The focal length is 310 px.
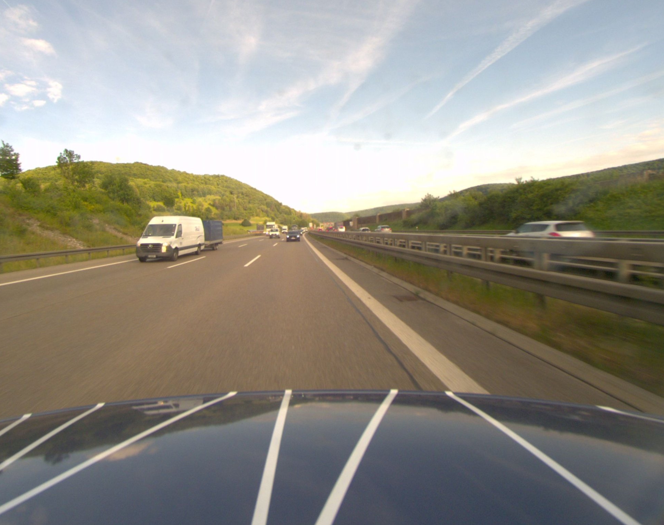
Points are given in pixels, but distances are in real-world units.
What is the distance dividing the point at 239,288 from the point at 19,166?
37046mm

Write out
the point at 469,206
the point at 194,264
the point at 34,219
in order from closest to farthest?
the point at 194,264 < the point at 34,219 < the point at 469,206

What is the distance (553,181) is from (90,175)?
76626 millimetres

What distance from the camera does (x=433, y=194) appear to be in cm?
7726

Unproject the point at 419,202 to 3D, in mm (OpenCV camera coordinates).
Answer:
(20324, -14713, 78697)

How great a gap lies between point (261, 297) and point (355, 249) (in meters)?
9.77

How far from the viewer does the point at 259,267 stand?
44.7 feet

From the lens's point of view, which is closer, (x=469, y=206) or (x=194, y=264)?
(x=194, y=264)

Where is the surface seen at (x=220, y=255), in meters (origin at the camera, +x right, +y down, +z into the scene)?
(-7.77, -0.48, 20.49)

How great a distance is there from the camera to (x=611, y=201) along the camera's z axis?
30468 mm

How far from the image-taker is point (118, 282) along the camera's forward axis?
9887mm

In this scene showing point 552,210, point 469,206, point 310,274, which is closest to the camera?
point 310,274

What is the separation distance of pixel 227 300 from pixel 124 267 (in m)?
10.2

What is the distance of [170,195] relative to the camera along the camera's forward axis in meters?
59.1

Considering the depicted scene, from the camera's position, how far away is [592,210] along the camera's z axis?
3066 centimetres

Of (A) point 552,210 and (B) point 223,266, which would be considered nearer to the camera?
(B) point 223,266

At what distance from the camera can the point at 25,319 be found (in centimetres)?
562

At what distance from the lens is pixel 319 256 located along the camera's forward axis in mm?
18085

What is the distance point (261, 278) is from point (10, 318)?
6.48 meters

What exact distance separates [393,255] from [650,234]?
27.0ft

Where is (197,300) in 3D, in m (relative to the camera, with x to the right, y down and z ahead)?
(-3.36, 0.92, 7.41)

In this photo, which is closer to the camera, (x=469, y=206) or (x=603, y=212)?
(x=603, y=212)

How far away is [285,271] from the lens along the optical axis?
1215 centimetres
